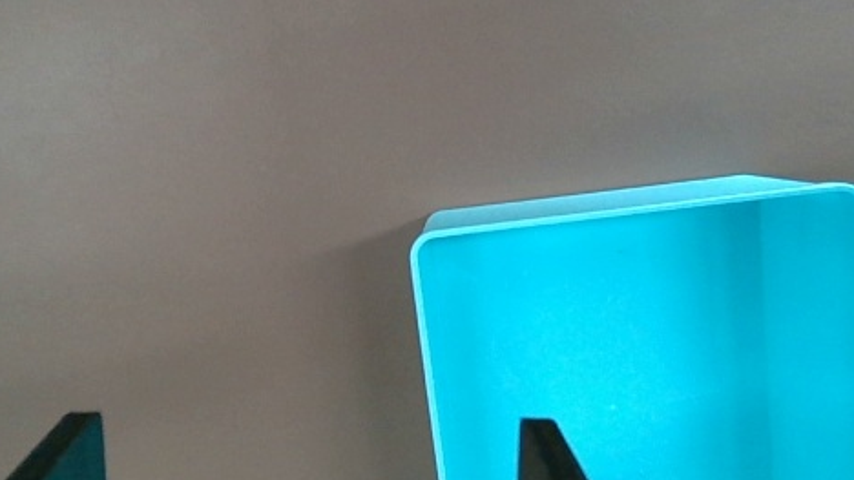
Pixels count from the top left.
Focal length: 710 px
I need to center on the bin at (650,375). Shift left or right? For the bin at (650,375), it's right.
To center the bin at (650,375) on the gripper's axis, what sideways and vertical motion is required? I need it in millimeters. The gripper should go 207 millimeters right and 110 millimeters down.
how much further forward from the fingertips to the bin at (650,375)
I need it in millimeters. 299 millimeters along the approach axis.
